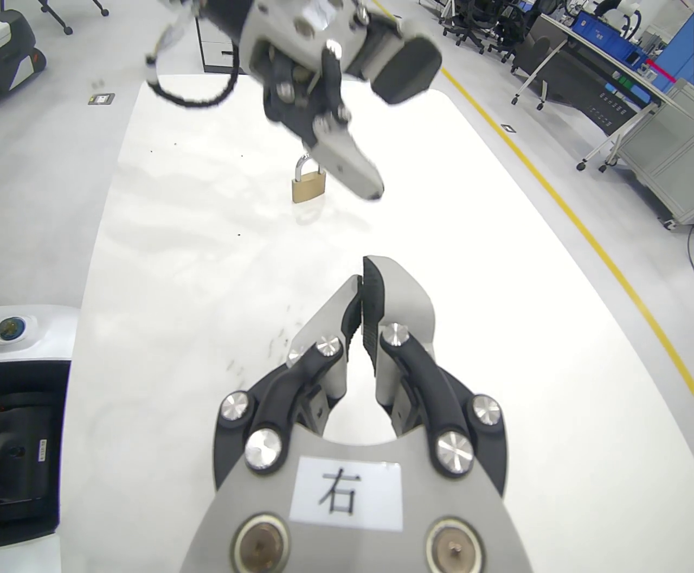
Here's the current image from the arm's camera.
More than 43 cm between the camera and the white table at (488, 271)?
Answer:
nope
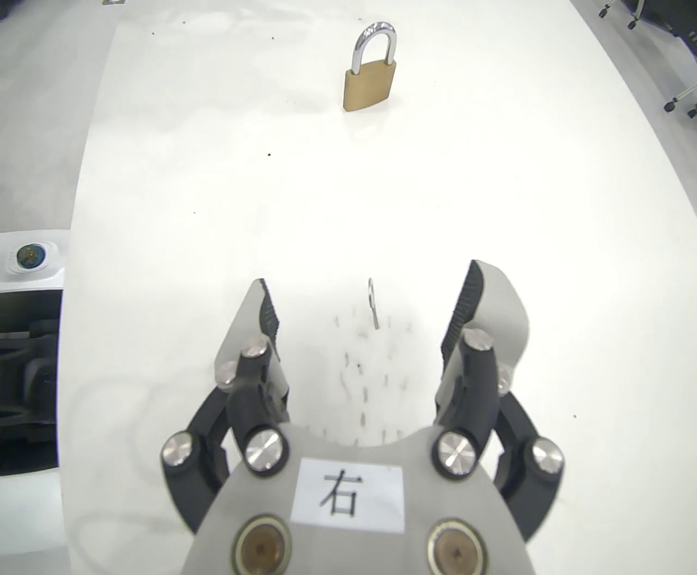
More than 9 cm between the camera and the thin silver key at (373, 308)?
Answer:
yep
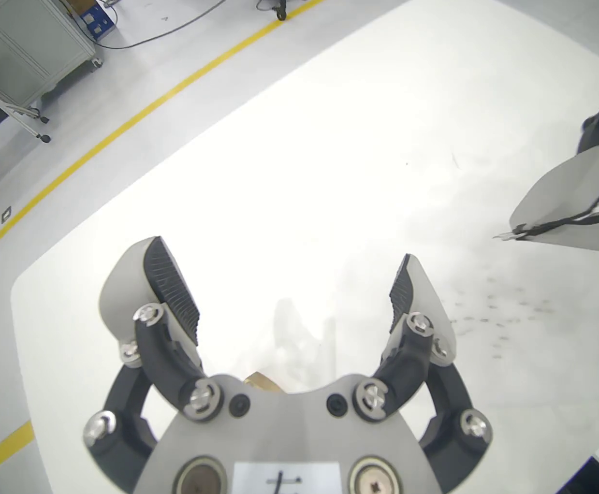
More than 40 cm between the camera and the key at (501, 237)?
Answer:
nope
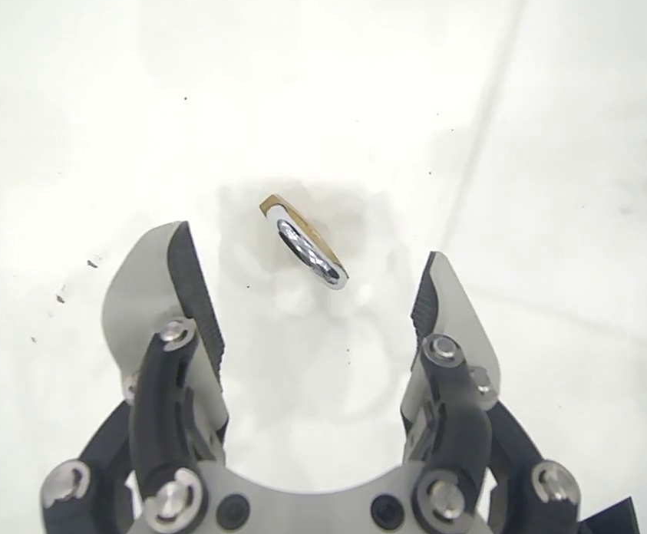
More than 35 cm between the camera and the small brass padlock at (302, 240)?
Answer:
nope
